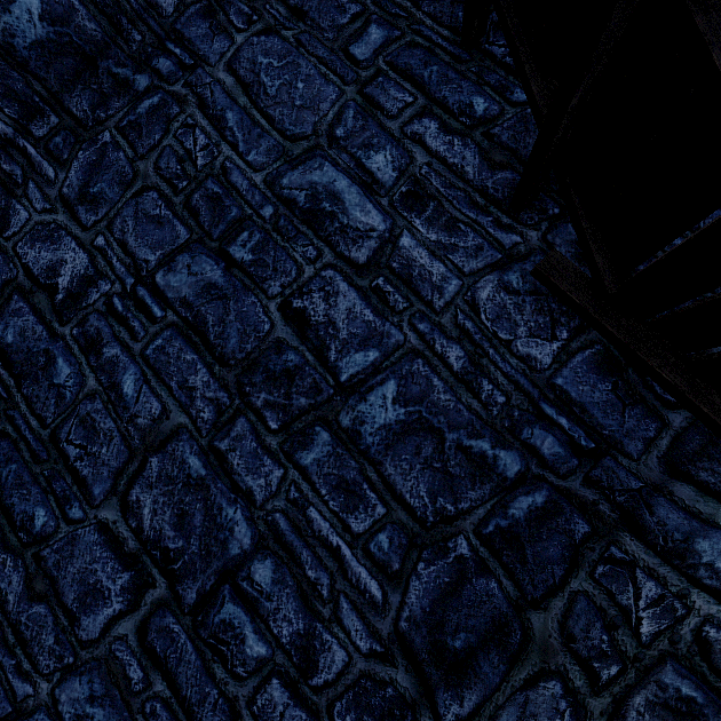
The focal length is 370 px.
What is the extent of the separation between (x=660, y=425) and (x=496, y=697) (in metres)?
1.85

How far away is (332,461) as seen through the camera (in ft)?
8.69

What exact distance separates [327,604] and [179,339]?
7.56ft

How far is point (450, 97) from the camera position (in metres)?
2.94

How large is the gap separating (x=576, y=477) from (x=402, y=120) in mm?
2970

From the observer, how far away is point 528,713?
174 cm

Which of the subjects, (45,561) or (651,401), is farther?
(45,561)

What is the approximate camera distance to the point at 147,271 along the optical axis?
318 centimetres

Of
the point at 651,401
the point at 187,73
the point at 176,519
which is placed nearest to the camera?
the point at 651,401

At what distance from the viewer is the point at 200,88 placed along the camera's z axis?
11.1 ft

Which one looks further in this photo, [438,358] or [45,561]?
[45,561]

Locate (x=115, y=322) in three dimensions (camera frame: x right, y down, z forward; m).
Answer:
(-2.12, -0.33, 3.15)

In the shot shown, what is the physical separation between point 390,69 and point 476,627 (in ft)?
13.8

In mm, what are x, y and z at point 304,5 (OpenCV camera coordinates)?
(-503, -3225, 3337)

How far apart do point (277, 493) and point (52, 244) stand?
314cm

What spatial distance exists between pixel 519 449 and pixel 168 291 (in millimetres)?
3010

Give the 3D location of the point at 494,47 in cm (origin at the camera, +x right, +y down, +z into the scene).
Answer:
(108, -251, 295)

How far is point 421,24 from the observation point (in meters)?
3.09

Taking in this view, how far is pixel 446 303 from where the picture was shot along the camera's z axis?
8.82 ft

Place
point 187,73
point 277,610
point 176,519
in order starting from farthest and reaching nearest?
point 187,73, point 176,519, point 277,610

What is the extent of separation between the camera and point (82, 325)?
3204mm

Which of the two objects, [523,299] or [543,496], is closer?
[543,496]

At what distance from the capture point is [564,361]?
2490 millimetres
